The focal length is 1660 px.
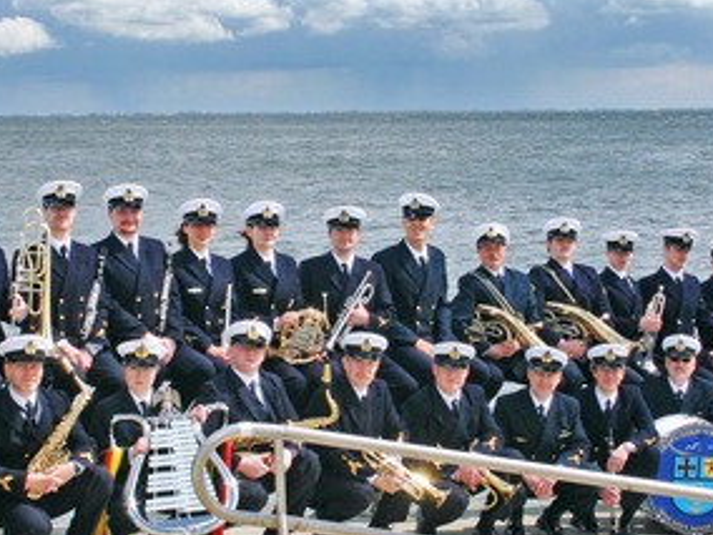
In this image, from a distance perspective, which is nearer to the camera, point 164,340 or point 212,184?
point 164,340

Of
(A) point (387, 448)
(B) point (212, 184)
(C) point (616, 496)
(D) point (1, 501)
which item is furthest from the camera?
(B) point (212, 184)

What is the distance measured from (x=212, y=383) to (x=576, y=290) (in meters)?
3.42

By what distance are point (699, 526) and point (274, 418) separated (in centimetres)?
297

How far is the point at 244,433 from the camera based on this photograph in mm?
7219

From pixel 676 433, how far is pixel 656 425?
248 mm

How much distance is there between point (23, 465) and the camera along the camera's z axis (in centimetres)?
889

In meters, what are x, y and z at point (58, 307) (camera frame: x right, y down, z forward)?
(-1.83, 0.25, 10.14)

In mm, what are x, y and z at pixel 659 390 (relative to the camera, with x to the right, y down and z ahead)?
(2043, 830, 11288)

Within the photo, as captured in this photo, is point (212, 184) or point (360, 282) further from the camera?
point (212, 184)

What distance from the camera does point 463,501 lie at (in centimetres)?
999

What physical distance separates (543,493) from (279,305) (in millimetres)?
2204

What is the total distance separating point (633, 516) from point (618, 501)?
1.40ft

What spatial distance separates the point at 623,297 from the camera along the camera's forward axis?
40.8 feet

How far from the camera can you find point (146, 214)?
141ft

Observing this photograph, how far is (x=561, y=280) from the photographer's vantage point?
39.9 ft

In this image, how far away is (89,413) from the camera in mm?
9462

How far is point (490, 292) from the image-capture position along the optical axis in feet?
38.4

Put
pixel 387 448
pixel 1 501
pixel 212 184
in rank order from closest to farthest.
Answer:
pixel 387 448 < pixel 1 501 < pixel 212 184

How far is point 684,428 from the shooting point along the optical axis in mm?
10575

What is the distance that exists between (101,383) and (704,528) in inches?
157

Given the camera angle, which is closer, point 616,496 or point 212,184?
point 616,496

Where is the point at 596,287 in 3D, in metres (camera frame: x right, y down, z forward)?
(1.76, 0.15, 12.26)
